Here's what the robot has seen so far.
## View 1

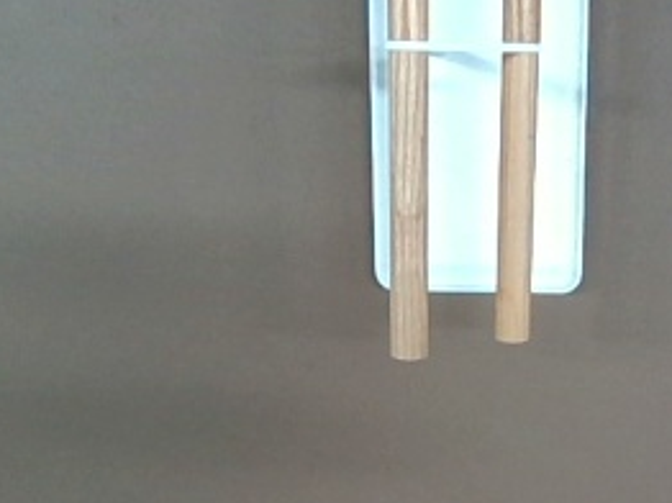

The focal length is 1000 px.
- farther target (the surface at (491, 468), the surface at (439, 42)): surface at (491, 468)
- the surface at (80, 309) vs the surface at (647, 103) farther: surface at (80, 309)
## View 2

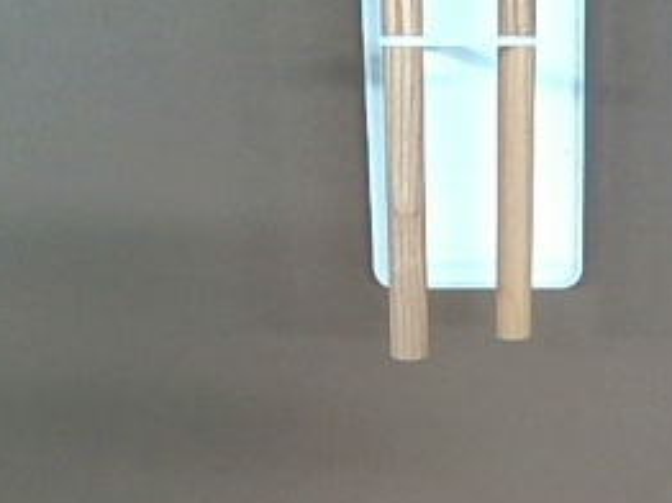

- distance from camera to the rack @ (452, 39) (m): 0.46
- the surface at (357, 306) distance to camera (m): 0.52
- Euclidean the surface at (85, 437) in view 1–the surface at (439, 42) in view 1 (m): 0.29
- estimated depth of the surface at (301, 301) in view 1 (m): 0.53
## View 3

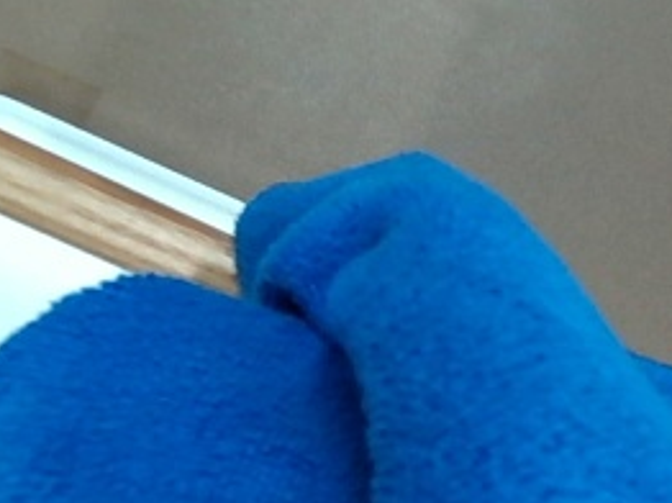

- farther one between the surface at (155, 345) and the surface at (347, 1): surface at (347, 1)
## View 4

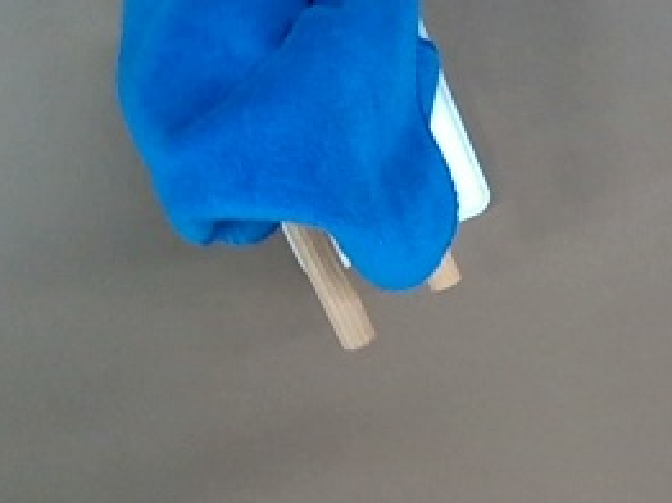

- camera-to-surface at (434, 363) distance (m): 0.55
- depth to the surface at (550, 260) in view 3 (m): 0.10
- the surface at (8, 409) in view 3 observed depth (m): 0.09
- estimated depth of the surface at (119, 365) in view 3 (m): 0.09
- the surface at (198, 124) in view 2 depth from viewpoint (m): 0.52
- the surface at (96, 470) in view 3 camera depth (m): 0.08
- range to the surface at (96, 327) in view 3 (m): 0.09
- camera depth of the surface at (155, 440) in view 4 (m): 0.57
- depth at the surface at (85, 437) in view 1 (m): 0.57
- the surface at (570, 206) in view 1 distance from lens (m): 0.49
